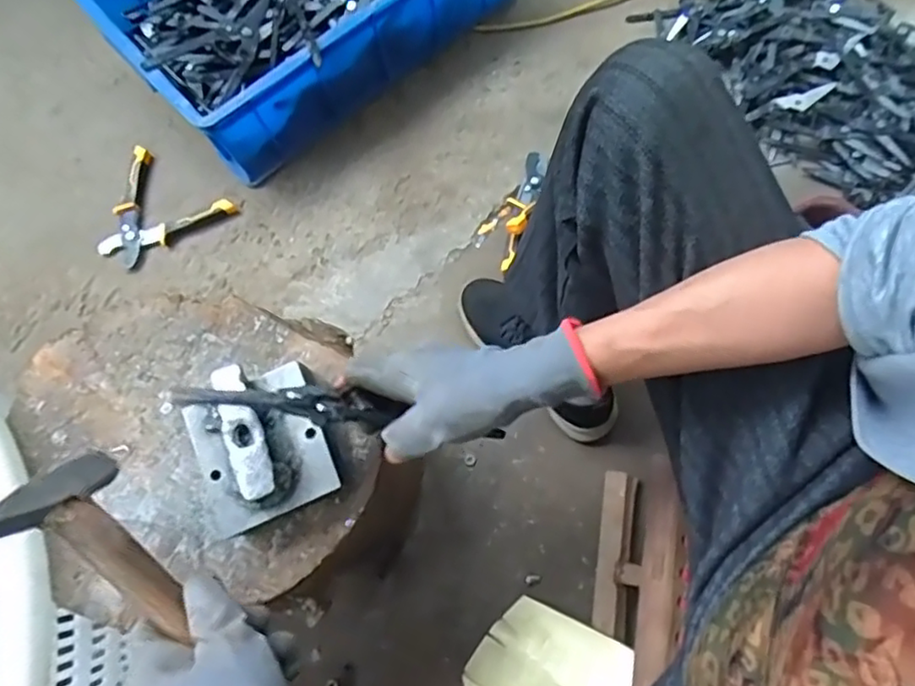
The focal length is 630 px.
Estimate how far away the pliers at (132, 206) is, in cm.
84.0
